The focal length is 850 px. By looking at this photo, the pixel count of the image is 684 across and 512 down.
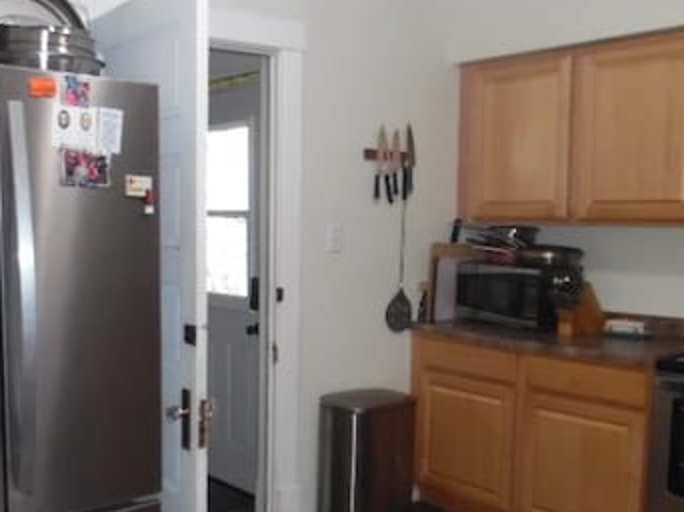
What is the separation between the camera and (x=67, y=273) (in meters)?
2.10

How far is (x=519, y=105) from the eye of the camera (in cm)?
395

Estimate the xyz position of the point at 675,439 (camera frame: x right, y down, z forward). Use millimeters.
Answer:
(1197, 660, 3032)

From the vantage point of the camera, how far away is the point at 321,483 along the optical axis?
3613 millimetres

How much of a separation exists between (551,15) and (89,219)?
8.00 feet

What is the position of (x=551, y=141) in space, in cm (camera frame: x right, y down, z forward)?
(92, -50, 381)

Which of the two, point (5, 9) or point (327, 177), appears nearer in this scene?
point (5, 9)

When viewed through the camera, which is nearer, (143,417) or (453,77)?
(143,417)

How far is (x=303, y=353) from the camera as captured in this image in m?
3.66

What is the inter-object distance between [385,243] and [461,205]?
0.49m

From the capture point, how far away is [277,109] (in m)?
3.52

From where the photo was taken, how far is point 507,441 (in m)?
3.62

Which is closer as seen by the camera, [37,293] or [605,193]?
[37,293]

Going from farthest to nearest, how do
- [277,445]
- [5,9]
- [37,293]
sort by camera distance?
[277,445]
[5,9]
[37,293]

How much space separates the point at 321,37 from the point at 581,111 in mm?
1153

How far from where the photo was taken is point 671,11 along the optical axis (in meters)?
3.38

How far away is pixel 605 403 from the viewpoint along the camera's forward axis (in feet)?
10.7

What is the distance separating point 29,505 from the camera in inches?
80.7

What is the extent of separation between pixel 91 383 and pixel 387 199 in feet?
6.77

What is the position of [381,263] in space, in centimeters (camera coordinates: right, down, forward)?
(18, 4, 394)

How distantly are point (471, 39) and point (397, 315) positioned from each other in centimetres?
134

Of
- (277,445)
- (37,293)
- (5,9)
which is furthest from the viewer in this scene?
(277,445)

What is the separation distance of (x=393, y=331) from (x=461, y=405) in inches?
18.6
